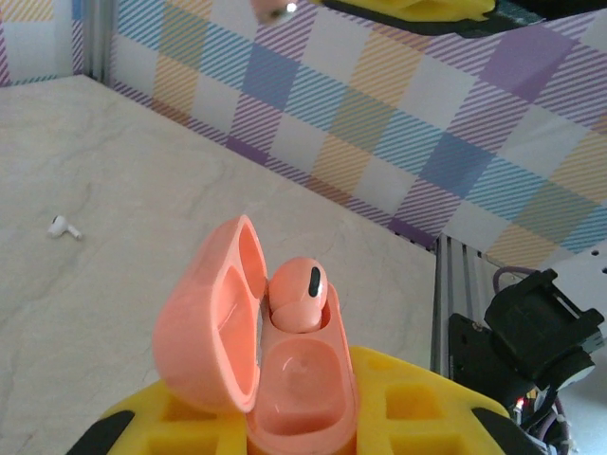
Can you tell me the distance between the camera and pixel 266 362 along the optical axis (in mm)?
77

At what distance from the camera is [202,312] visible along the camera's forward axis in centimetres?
5.6

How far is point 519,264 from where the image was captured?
66.1 centimetres

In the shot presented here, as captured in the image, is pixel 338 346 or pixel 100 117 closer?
pixel 338 346

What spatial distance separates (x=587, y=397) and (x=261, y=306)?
0.56 m

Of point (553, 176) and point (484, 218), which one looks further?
point (484, 218)

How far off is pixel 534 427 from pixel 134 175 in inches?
22.19

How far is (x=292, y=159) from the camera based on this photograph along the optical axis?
706mm

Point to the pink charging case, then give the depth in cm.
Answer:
(205, 322), 5.5 cm

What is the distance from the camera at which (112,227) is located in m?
0.41

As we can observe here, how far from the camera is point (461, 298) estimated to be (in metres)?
0.54

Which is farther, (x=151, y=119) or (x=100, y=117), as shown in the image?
(x=151, y=119)

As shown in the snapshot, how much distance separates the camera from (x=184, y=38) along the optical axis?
26.06 inches

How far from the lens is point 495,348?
37.4cm

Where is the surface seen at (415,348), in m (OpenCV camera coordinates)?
(0.137, 0.139, 0.431)

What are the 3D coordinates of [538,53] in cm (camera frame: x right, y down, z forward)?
(33.5, -24.4, 51.3)

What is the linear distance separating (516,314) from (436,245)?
344 mm

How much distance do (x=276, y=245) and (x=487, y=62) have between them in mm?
405
